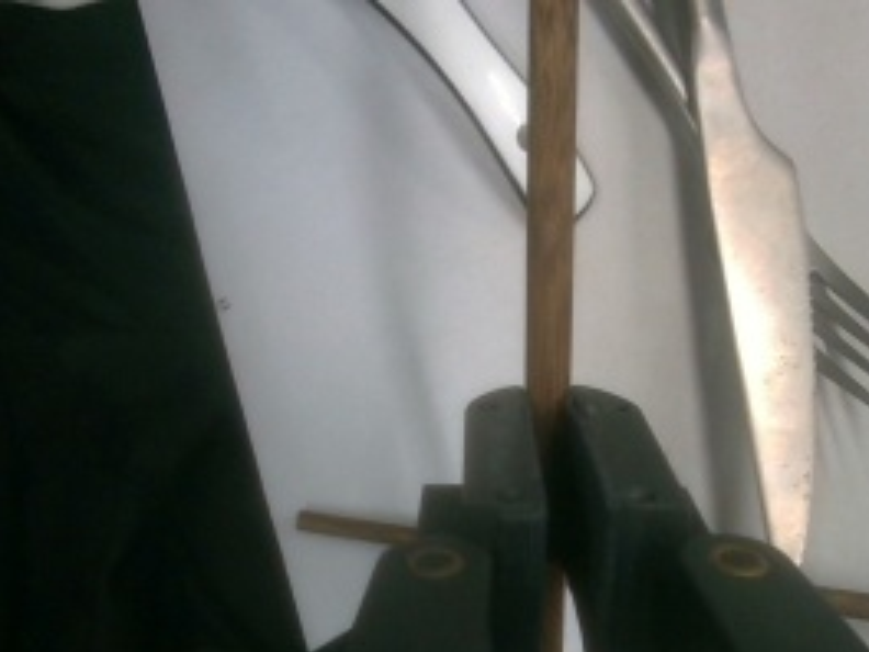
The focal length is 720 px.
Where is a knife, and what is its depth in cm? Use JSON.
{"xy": [752, 189], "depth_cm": 16.1}
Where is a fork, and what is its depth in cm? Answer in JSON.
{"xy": [854, 347], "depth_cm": 17.2}
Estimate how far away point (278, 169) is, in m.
0.166
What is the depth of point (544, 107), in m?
0.082
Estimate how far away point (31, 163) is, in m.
0.203
